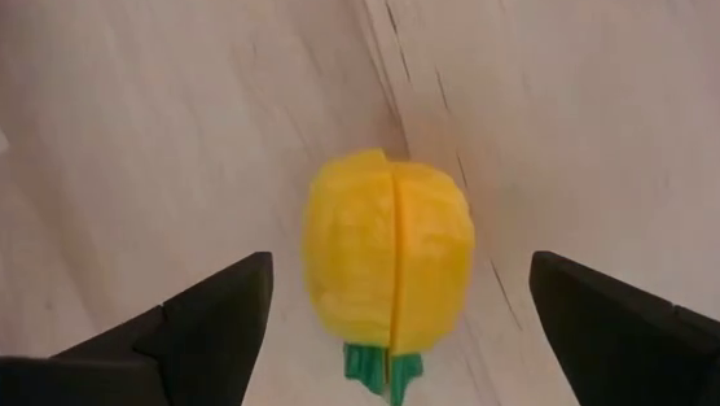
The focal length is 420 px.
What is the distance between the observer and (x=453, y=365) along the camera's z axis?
148 millimetres

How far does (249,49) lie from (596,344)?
0.13 meters

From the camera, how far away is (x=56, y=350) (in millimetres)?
171

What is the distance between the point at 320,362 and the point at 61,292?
0.11 meters

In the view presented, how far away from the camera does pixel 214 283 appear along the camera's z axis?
0.09m

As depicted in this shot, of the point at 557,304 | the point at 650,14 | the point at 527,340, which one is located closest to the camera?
the point at 557,304

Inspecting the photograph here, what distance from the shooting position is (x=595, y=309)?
3.22 inches

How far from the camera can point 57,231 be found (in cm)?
16.2

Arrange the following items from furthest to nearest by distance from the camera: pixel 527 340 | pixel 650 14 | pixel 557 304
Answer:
pixel 527 340
pixel 650 14
pixel 557 304

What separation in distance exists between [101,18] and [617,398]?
0.18 m

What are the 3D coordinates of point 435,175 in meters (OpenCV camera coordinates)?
(0.020, -0.007, 0.111)

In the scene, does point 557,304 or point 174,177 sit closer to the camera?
point 557,304

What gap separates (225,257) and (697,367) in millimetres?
136

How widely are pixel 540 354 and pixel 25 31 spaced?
0.21 m

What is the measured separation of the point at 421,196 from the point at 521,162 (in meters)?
0.05

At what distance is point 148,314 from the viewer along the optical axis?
7.1 centimetres

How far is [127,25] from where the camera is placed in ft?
0.48

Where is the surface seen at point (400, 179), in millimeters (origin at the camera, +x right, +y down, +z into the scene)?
(10, -6, 104)

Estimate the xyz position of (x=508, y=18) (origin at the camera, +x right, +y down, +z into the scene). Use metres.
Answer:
(0.046, -0.057, 0.128)

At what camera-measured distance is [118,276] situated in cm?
16.2

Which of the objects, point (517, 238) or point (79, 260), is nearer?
point (517, 238)

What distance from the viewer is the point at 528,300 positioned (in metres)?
0.14

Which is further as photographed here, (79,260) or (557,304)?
(79,260)
